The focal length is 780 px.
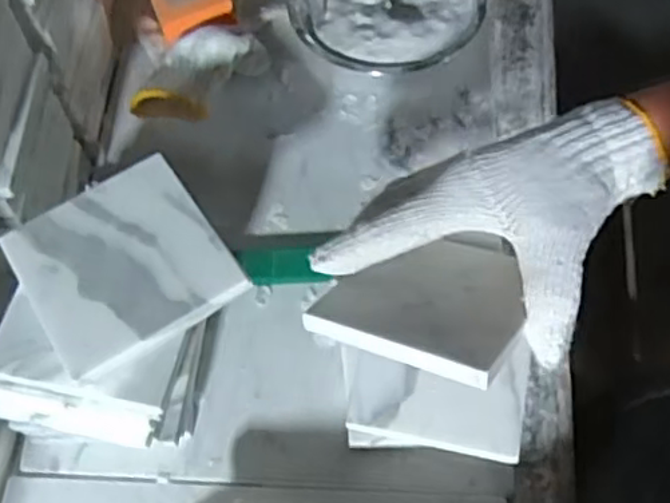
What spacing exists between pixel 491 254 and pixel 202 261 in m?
0.158

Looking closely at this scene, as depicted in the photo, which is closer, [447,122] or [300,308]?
[300,308]

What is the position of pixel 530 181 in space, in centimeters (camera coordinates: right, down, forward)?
(9.5, -3.4, 38.2)

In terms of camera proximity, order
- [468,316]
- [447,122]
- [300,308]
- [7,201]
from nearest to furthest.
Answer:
[468,316] < [7,201] < [300,308] < [447,122]

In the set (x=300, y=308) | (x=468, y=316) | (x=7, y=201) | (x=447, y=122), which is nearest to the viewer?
(x=468, y=316)

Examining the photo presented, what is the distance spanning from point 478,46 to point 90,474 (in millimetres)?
435

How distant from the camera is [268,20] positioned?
62.6 cm

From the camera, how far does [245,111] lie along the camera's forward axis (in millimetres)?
595

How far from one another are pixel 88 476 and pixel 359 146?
11.74 inches

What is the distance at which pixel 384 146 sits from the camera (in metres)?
0.588

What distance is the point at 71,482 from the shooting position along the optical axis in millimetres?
473

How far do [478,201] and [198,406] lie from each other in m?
0.226

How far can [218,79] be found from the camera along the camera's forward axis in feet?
1.882

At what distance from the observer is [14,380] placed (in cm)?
40.2

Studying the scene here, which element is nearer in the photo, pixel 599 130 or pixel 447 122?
pixel 599 130

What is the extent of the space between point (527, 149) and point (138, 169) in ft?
0.693

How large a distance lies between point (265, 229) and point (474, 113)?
18.8 centimetres

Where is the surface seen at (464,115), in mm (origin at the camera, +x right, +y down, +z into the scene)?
(100, -105, 602)

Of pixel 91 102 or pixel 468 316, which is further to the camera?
pixel 91 102

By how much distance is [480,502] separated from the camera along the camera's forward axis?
46.2cm

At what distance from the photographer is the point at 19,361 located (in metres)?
0.401

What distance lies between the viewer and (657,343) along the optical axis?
108.0 cm

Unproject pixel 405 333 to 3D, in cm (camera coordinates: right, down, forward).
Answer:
(3.4, 3.9, 37.2)
